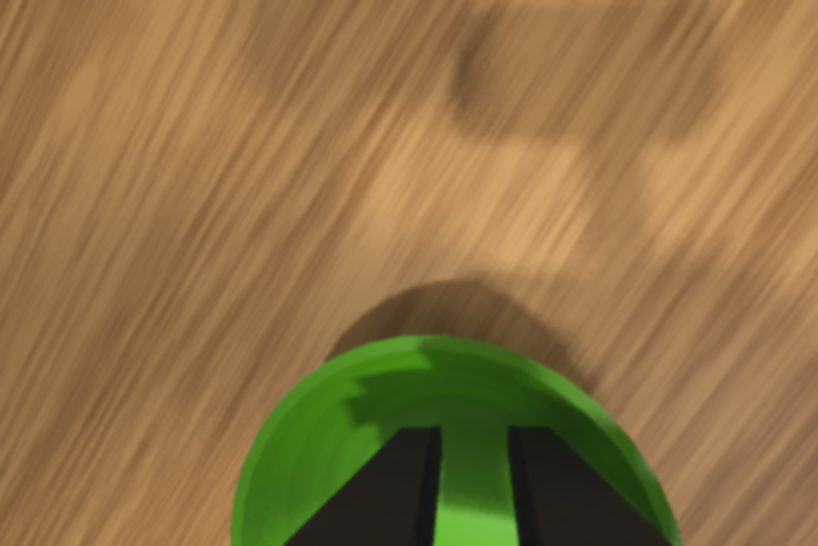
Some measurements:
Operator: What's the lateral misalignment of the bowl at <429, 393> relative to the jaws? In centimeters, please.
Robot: Looks like 1.2 centimeters left.
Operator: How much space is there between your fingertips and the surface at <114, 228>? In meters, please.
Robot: Close to 0.138 meters.
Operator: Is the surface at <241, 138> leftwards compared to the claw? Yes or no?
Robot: yes
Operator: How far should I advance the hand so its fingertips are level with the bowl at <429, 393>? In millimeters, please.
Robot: About 9 millimeters, forward only.
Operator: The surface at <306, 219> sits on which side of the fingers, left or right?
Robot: The answer is left.
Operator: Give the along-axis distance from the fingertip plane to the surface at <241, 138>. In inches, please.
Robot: Roughly 1.9 inches ahead of the tips.
